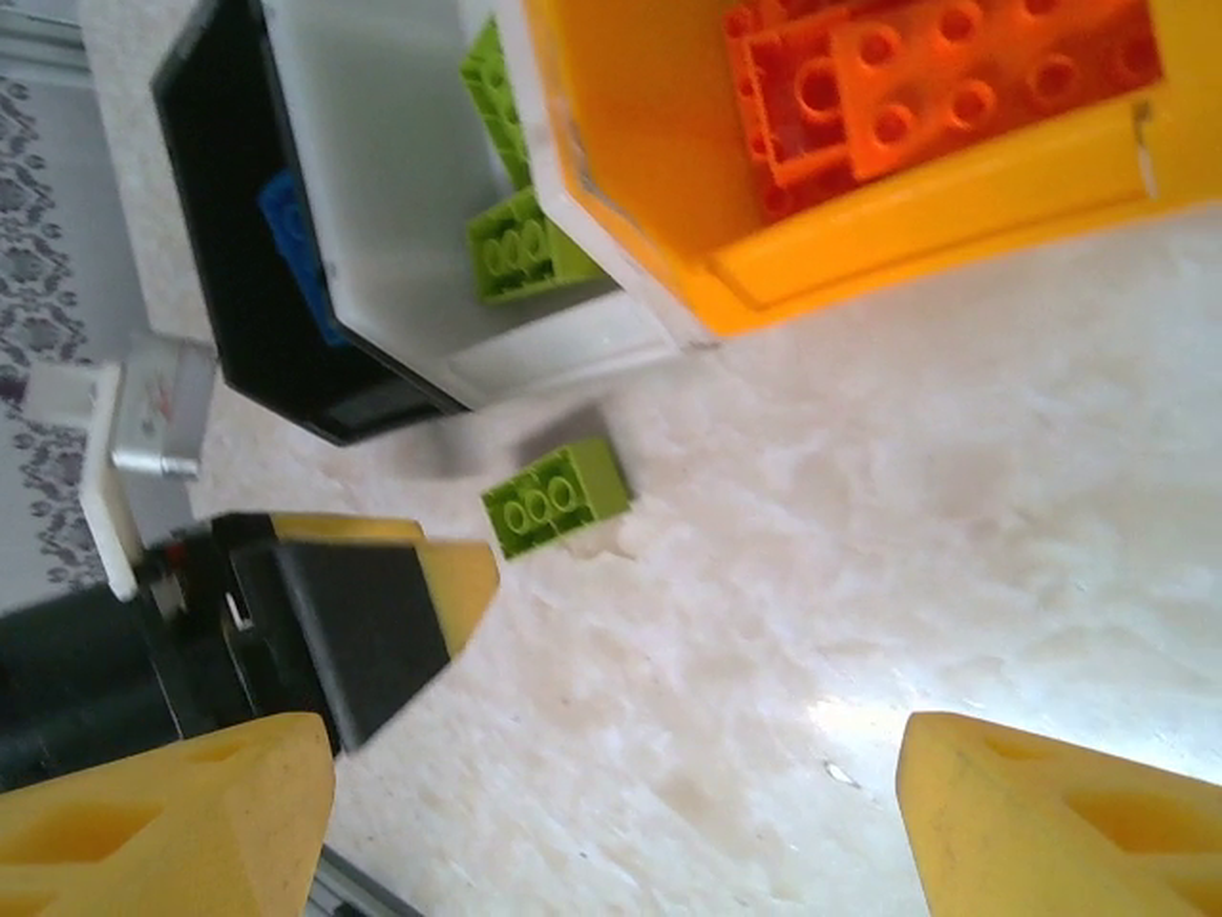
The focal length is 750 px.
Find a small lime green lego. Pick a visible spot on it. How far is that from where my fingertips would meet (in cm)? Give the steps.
Where the fingertips would meet: at (616, 750), depth ≈ 9.3 cm
Small lime green lego: at (485, 77), depth ≈ 28.1 cm
Ahead = object depth − fingertip depth = 28.1 − 9.3 = 18.8 cm
Right of the fingertips ≈ -4.8 cm
Down from the fingertips ≈ -18.2 cm
Distance = √(ahead² + right² + down²) = √(18.8² + (-4.8)² + (-18.2)²) = 26.6 cm
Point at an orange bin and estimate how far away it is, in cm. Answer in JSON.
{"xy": [642, 86], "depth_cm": 18.6}
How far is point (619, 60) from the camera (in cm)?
18.2
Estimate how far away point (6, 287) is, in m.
0.634
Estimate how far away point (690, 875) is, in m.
0.313
